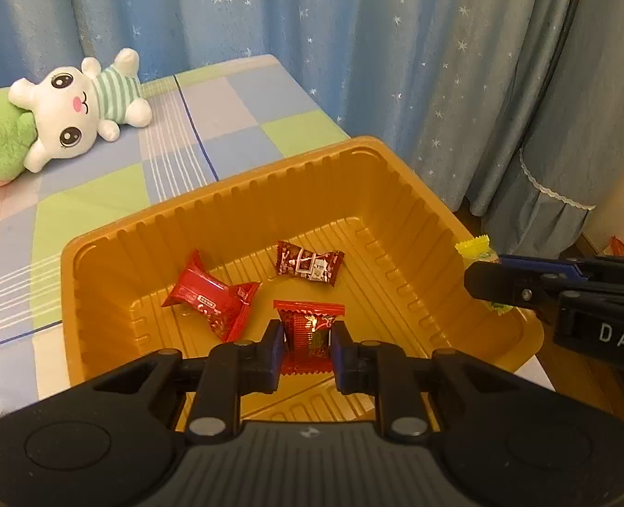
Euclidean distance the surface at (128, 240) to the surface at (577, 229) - 139.2 cm
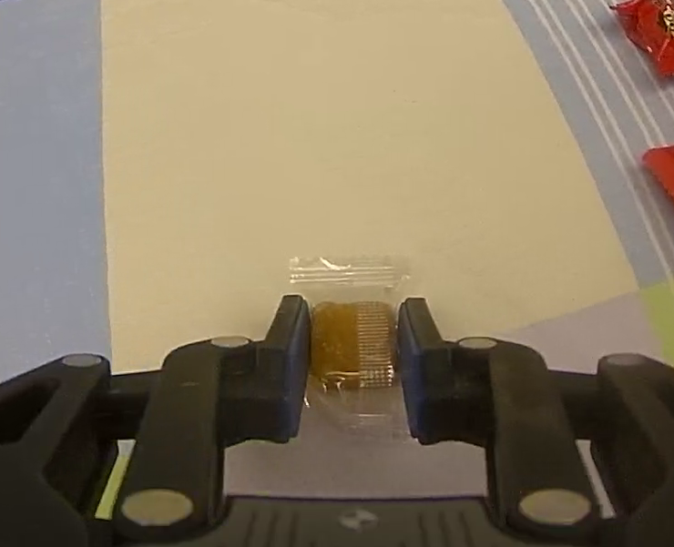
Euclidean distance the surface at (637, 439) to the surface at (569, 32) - 18.9 cm
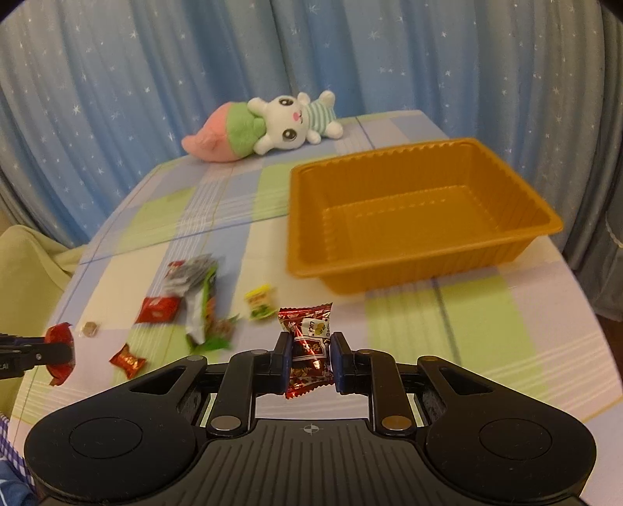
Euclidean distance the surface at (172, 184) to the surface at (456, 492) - 73.3 cm
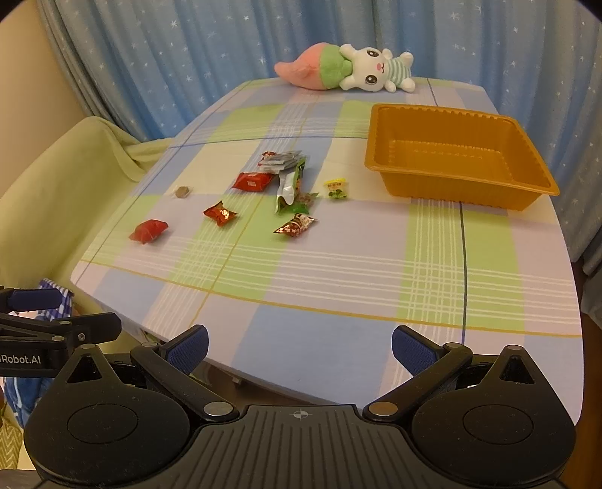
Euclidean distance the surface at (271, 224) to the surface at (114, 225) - 35.1 cm
